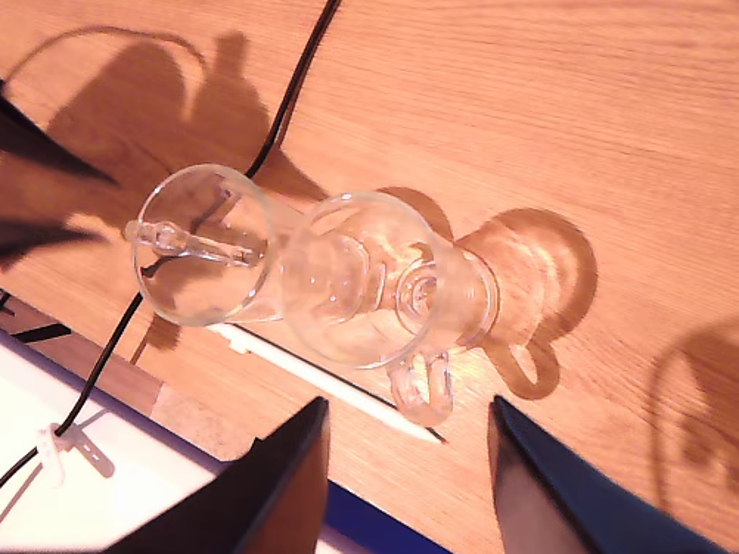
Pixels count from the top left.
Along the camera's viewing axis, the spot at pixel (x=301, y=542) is eleven centimetres out.
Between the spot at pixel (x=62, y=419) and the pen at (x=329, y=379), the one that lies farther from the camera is the spot at pixel (x=62, y=419).
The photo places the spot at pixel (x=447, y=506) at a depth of thirty-three centimetres.
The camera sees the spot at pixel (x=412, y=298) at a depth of thirty-three centimetres.
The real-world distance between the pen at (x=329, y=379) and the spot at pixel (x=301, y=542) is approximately twenty-four centimetres.
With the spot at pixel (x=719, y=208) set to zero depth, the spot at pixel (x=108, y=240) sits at thirteen centimetres.
